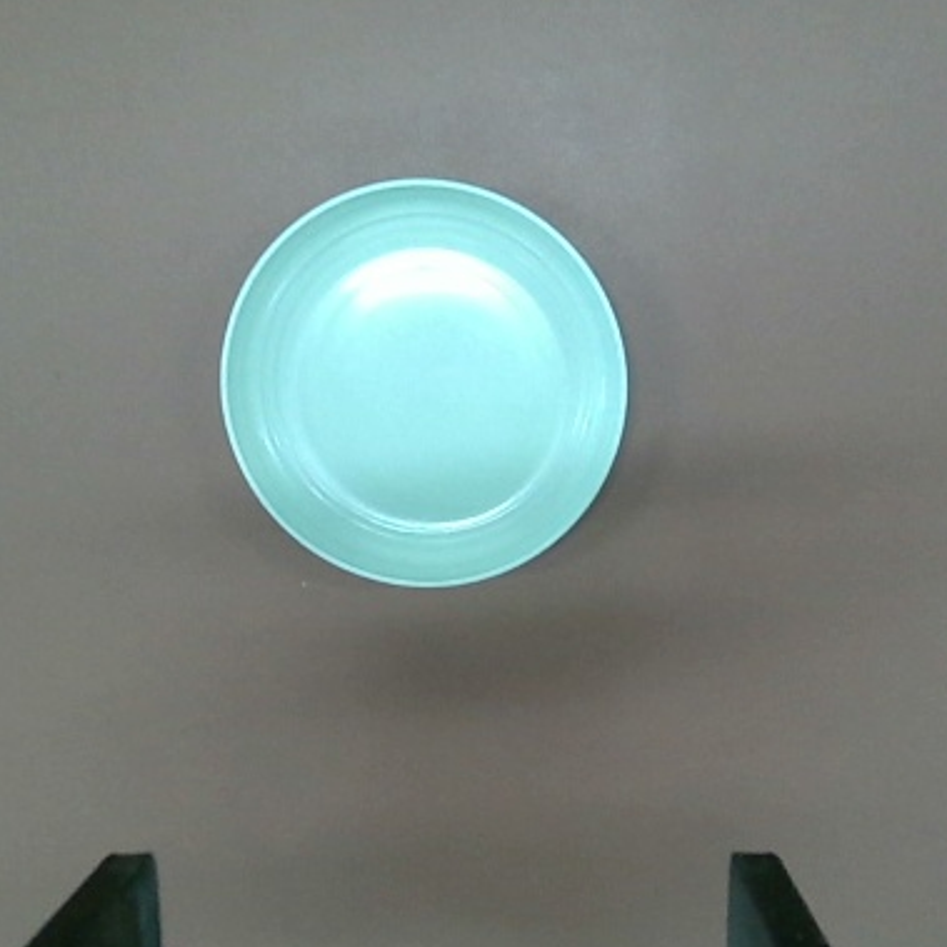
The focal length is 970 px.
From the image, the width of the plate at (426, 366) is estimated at 196 millimeters.
